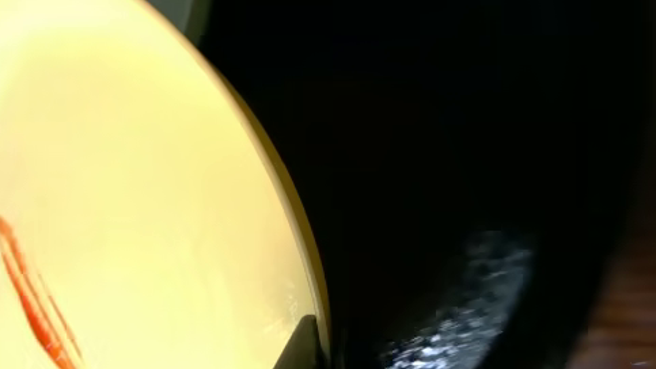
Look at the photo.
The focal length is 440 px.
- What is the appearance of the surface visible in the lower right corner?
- Reddish-brown and blurry
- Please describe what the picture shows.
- The picture is a close, blurry view of a pale yellow, round-edged object with an orange-red mark, beside a large black area with a shiny patch and a reddish-brown surface at the lower right.
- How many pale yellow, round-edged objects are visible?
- One
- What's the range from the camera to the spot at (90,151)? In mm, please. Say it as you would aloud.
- One hundred nineteen millimetres.
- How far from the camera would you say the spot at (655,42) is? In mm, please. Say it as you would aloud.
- One hundred seventeen millimetres.
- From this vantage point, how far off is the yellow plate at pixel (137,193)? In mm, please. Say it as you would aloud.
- One hundred eighteen millimetres.
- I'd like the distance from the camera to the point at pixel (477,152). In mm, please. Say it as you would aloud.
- One hundred thirty-four millimetres.
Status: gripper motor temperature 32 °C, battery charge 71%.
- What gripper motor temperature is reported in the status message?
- 32 °C
